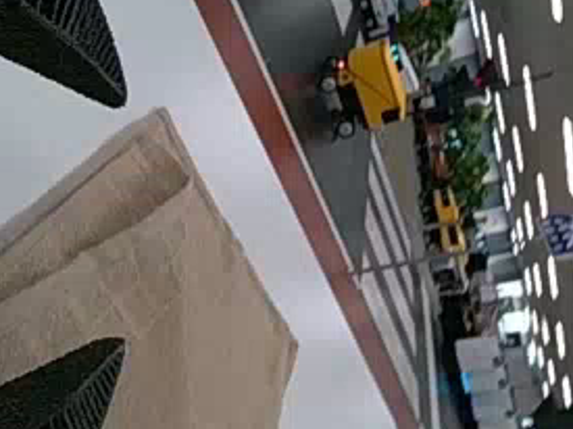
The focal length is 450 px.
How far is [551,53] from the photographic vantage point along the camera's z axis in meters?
6.092

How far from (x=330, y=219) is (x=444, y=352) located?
5.036 metres

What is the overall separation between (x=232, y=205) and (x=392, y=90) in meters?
3.814

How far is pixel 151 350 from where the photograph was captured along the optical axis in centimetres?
33.1

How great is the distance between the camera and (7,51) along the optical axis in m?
0.175

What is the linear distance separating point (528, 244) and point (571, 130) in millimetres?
2753

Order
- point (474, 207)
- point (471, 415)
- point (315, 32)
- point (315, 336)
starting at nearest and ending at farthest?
point (315, 336)
point (315, 32)
point (471, 415)
point (474, 207)

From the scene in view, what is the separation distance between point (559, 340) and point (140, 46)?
27.858 feet

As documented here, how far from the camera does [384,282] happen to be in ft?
15.840

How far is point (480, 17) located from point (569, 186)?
3.704m

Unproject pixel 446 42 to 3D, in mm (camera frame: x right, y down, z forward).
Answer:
(2897, -3101, 8020)

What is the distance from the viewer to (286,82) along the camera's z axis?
332.4 centimetres

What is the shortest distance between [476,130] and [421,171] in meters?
1.186

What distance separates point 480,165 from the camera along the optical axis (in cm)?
841.1

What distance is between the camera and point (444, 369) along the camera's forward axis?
7.058 m

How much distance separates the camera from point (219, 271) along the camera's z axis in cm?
44.3

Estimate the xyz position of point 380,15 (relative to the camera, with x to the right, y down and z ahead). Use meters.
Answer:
(1.597, -3.379, 7.611)

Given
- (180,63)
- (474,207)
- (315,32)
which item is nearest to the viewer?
(180,63)

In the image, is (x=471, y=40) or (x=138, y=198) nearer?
(x=138, y=198)

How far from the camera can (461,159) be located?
8244 millimetres

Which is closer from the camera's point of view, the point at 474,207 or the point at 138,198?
the point at 138,198

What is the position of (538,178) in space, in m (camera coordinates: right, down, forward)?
(4.345, -0.630, 7.557)

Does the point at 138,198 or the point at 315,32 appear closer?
the point at 138,198
